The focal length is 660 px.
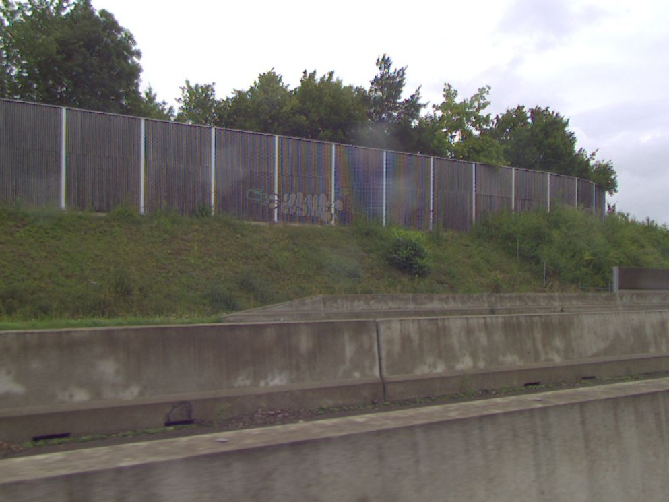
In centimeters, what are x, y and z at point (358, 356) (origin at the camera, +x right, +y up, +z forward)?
(26, -112, 740)

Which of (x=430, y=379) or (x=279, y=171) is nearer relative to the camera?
(x=430, y=379)

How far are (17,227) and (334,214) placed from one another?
1901 cm

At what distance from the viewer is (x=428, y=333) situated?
8.01 metres

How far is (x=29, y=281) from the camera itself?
2465cm

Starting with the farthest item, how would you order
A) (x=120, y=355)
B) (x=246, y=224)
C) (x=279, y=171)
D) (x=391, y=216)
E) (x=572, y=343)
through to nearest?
(x=391, y=216) → (x=279, y=171) → (x=246, y=224) → (x=572, y=343) → (x=120, y=355)

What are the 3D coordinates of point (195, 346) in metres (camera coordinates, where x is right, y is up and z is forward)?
(-1.33, -0.87, 6.23)

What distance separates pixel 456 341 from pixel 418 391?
908mm

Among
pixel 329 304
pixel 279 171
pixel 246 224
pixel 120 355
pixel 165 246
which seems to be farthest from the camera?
pixel 279 171

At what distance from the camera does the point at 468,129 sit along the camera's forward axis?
51.9 metres

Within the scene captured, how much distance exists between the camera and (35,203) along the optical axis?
1146 inches

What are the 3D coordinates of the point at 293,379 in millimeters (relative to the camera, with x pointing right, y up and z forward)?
(-428, -1262, 6785)

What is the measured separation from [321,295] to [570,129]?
119 feet

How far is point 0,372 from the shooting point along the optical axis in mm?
5189

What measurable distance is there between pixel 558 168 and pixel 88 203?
126ft

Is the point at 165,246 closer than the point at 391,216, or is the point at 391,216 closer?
the point at 165,246

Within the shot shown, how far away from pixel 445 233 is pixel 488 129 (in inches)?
674

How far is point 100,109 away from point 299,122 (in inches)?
481

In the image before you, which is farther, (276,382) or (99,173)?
(99,173)

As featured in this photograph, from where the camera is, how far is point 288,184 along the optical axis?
3881 centimetres

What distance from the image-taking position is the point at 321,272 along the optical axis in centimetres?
3374

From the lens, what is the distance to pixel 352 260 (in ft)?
117

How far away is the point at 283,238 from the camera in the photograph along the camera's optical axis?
3509 centimetres
